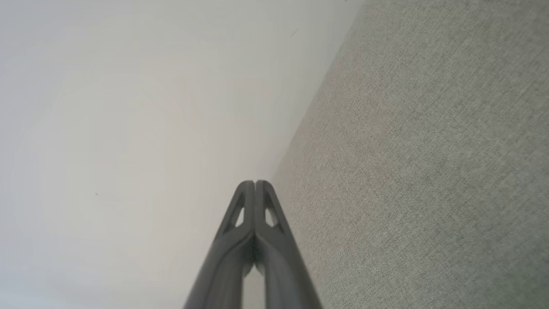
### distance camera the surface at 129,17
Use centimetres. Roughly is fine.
48 centimeters.

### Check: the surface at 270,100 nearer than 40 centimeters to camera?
No.

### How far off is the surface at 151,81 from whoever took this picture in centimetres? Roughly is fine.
56 centimeters.

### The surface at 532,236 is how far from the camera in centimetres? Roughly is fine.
12 centimeters.

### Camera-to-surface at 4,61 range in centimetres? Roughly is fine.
49 centimeters.

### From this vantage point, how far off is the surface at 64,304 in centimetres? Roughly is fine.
90 centimeters.

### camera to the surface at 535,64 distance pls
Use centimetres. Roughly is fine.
14 centimeters.

